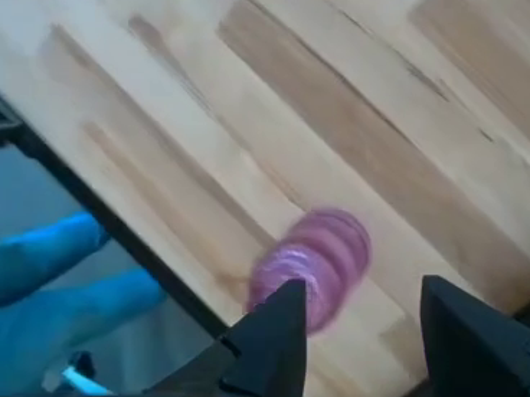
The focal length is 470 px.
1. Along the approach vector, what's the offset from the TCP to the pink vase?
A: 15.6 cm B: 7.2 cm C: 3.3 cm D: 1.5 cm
A
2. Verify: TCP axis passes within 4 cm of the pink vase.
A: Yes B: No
B
